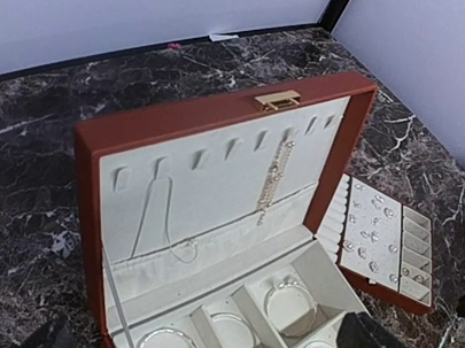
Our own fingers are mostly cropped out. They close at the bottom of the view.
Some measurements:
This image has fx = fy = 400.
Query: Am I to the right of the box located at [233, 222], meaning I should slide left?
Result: No
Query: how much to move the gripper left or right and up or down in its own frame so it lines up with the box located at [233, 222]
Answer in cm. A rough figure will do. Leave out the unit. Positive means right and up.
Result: [2, -10]
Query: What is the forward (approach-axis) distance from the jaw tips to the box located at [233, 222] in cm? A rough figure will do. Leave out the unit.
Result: 19
